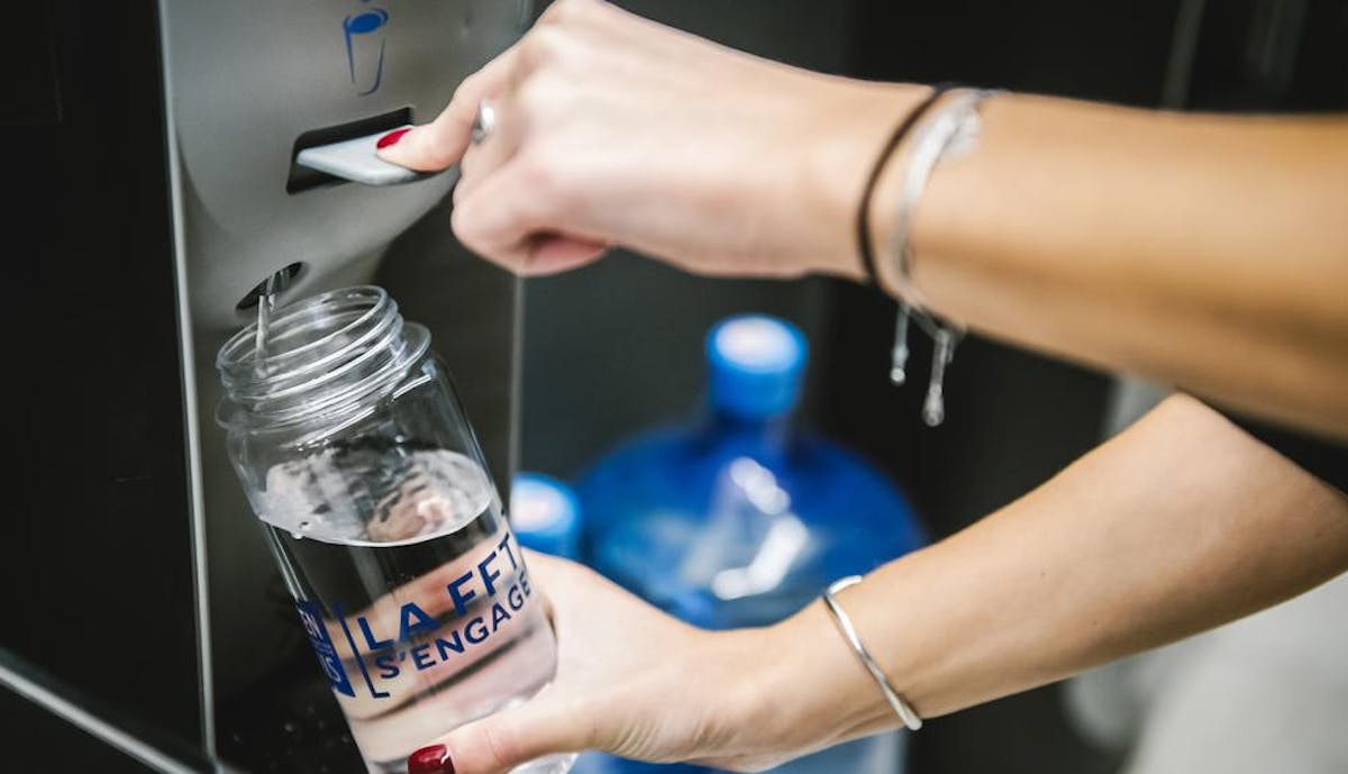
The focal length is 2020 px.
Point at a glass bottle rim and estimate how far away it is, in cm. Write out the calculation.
Location: (318, 358)
Edge pixels: (221, 402), (416, 324)
Size in the image = sqrt((416 - 221)^2 + (402 - 324)^2) = 210 px
Actual size ≈ 6.4 cm
Depth = focal length * actual size / size in the image = 2020 * 6.4 / 210 = 61.6 cm
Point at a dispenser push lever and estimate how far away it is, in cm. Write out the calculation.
Location: (357, 162)
Edge pixels: (299, 152), (436, 173)
Size in the image = sqrt((436 - 299)^2 + (173 - 152)^2) = 139 px
Actual size ≈ 4.1 cm
Depth = focal length * actual size / size in the image = 2020 * 4.1 / 139 = 59.6 cm
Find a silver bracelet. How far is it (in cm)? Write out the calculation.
Location: (917, 175)
Edge pixels: (922, 418), (955, 94)
Size in the image = sqrt((955 - 922)^2 + (418 - 94)^2) = 326 px
Actual size ≈ 8.6 cm
Depth = focal length * actual size / size in the image = 2020 * 8.6 / 326 = 53.3 cm
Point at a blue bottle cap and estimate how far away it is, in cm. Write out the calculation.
Location: (755, 365)
Edge pixels: (750, 418), (761, 315)
Size in the image = sqrt((761 - 750)^2 + (418 - 315)^2) = 104 px
Actual size ≈ 5.4 cm
Depth = focal length * actual size / size in the image = 2020 * 5.4 / 104 = 104.9 cm
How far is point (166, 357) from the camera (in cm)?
60.6
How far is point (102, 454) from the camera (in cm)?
63.4
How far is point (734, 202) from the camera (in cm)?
54.2
